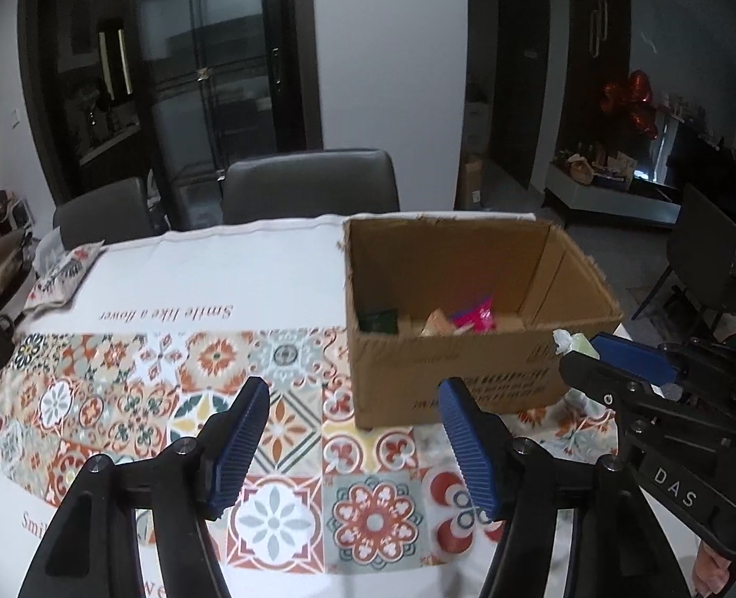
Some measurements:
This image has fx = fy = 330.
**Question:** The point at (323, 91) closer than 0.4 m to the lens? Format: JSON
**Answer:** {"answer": false}

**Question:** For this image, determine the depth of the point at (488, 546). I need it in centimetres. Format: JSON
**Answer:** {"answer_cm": 21.2}

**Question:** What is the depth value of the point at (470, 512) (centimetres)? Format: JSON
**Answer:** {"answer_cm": 24.0}

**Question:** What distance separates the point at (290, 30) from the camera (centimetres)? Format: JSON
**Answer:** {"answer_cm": 92.5}

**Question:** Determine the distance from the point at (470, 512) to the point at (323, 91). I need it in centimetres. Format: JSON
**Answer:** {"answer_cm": 132.7}

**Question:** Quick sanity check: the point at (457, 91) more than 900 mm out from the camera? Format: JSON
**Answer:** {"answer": true}

